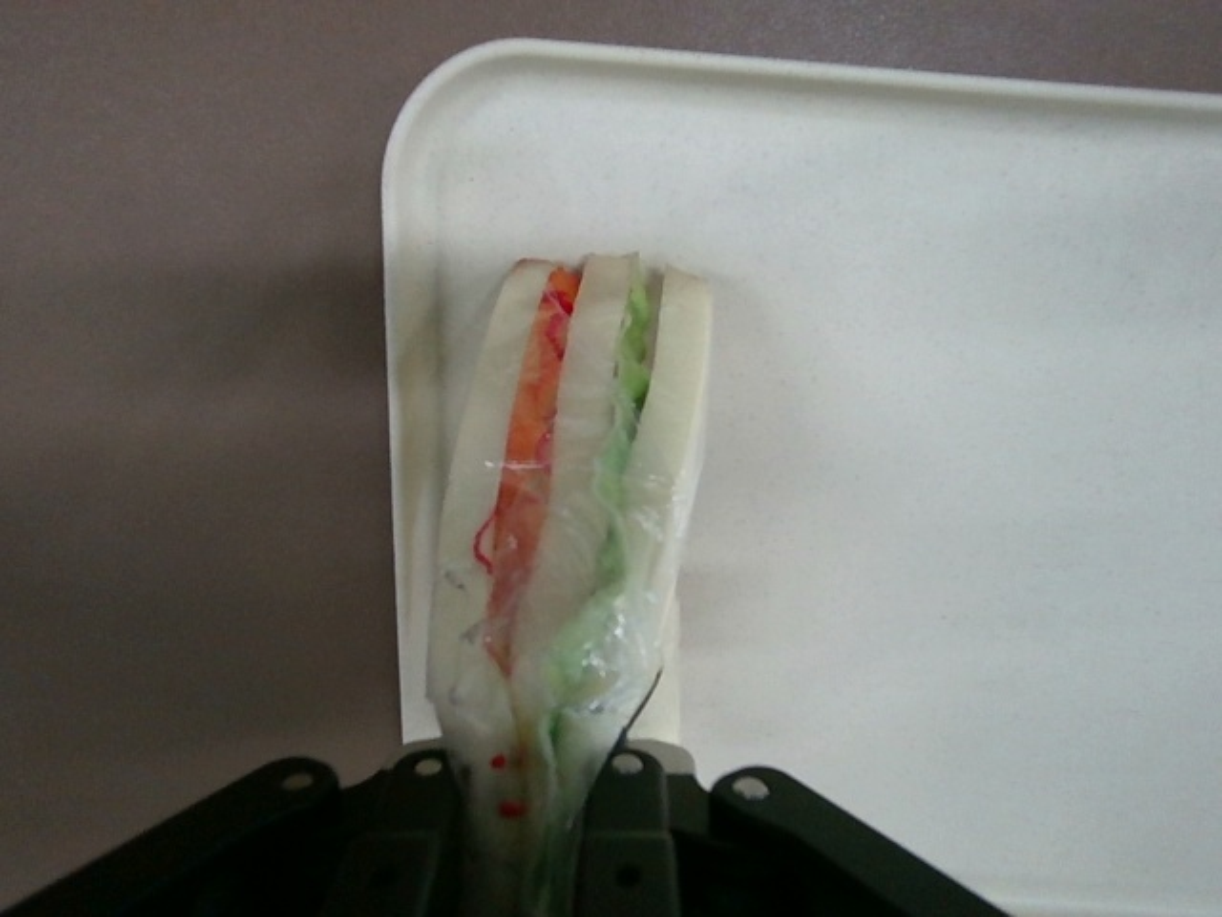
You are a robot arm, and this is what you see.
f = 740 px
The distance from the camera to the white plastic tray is twenty-two centimetres.
